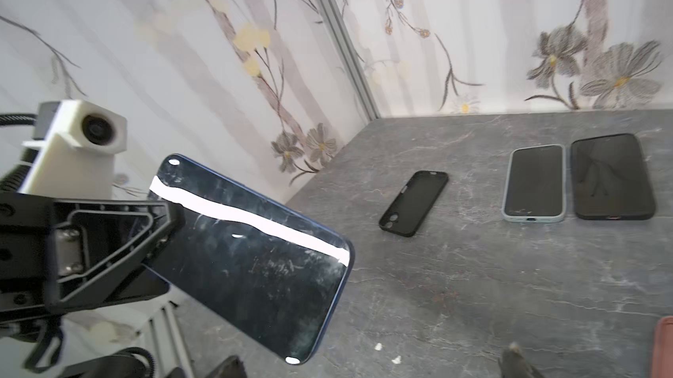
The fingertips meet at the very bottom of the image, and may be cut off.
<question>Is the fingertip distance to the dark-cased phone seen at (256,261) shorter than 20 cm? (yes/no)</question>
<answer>Yes</answer>
